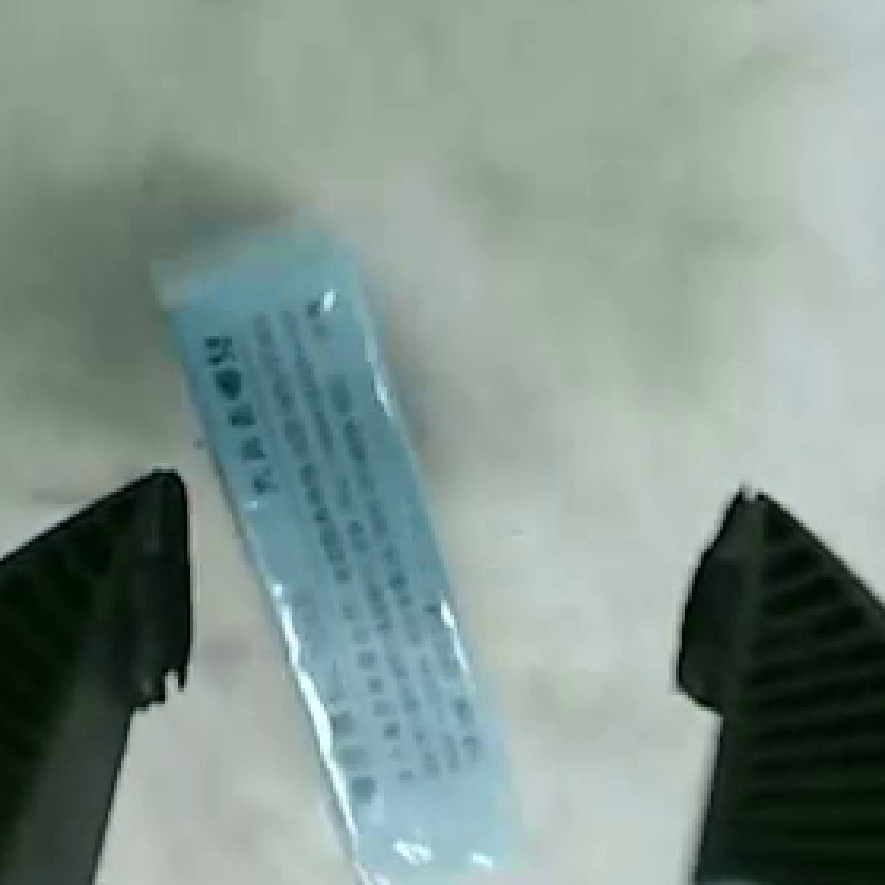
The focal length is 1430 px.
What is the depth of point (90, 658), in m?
0.11
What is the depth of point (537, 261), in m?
0.14
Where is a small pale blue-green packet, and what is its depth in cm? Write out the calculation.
Pixel: (334, 566)
Edge pixels: (246, 236), (440, 883)
Apparent size = sqrt((440 - 246)**2 + (883 - 236)**2) = 675 px
Actual size ~ 7.1 cm
Distance from the camera = focal length * actual size / apparent size = 1430 * 7.1 / 675 = 15.0 cm
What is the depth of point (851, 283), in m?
0.15
